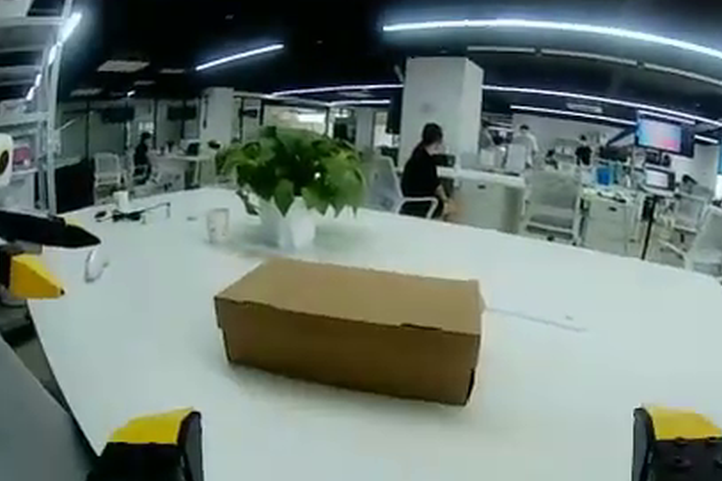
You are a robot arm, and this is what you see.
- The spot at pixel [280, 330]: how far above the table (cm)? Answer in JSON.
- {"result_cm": 6.3}
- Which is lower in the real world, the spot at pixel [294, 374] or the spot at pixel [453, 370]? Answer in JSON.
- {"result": "spot at pixel [294, 374]"}
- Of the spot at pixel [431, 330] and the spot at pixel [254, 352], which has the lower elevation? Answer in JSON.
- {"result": "spot at pixel [254, 352]"}
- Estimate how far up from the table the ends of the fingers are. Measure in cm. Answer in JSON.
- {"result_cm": 17.5}
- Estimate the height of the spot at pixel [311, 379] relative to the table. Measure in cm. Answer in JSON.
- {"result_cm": 0.0}
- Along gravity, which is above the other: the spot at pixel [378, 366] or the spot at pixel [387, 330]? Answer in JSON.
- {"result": "spot at pixel [387, 330]"}
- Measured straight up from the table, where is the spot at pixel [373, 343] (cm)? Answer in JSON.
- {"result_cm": 6.6}
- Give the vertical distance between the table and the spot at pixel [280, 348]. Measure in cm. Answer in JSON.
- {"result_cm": 3.9}
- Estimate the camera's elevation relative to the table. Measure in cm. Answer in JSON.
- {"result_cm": 26.3}
